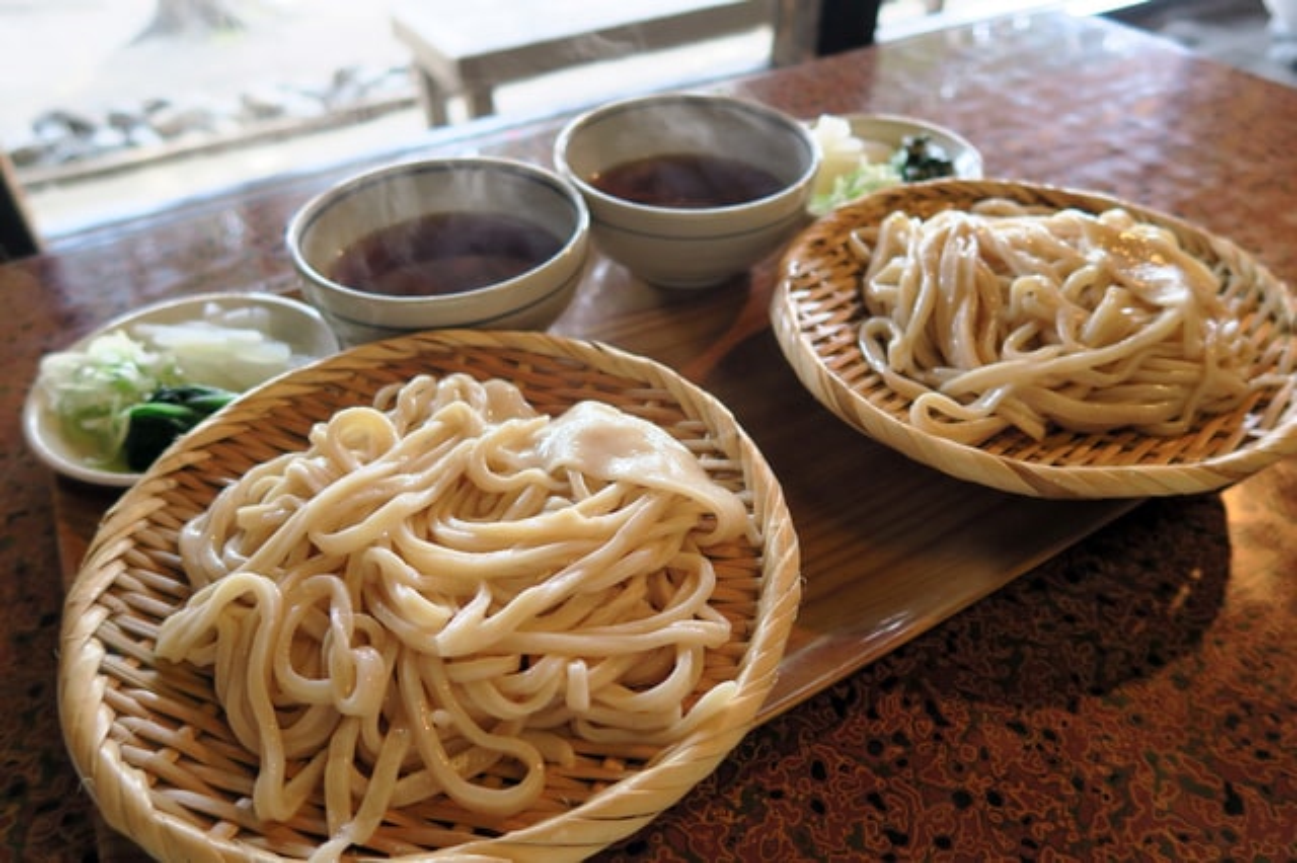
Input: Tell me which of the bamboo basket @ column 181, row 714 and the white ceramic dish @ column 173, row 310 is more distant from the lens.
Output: The white ceramic dish
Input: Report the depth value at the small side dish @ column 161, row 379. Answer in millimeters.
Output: 480 millimeters
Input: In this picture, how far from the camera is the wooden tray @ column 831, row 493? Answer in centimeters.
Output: 45.7 centimeters
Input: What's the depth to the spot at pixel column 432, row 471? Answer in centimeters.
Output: 40.0 centimeters
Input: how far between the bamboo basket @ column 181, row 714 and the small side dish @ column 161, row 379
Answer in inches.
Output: 6.6 inches
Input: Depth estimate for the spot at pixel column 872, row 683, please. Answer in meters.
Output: 0.401 meters
